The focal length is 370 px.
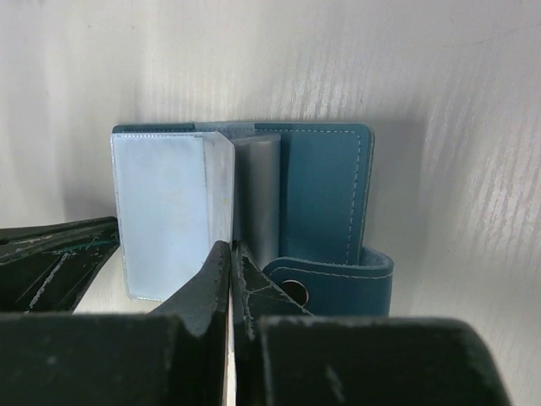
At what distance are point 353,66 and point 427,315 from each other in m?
0.106

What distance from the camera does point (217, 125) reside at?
184mm

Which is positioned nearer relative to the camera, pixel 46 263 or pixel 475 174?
pixel 475 174

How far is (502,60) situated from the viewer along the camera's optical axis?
0.132m

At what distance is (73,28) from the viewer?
21.1 centimetres

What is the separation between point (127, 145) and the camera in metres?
0.185

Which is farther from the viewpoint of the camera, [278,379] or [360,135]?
[360,135]

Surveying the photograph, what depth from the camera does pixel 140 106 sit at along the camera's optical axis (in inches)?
7.95

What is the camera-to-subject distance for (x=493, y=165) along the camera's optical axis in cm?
14.0

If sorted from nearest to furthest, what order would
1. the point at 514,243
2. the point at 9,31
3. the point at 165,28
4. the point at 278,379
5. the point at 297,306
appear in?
the point at 278,379
the point at 297,306
the point at 514,243
the point at 165,28
the point at 9,31

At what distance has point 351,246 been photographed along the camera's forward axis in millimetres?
154

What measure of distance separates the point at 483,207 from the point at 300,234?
6.9cm

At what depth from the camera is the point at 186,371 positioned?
42mm

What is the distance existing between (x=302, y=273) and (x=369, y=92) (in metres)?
0.076

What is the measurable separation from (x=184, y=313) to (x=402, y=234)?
0.358ft

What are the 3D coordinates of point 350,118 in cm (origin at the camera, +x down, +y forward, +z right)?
(-3.5, 15.6, 3.2)

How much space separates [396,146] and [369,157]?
13 millimetres

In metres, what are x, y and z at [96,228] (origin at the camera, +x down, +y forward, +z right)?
(0.015, 0.208, -0.101)

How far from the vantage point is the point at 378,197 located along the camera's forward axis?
15.9 centimetres

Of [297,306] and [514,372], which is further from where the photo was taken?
[514,372]

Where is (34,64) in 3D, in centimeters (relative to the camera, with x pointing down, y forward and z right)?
(-9.3, 23.3, -15.7)

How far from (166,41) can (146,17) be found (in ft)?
0.058

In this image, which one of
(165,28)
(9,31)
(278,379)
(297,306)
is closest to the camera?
(278,379)
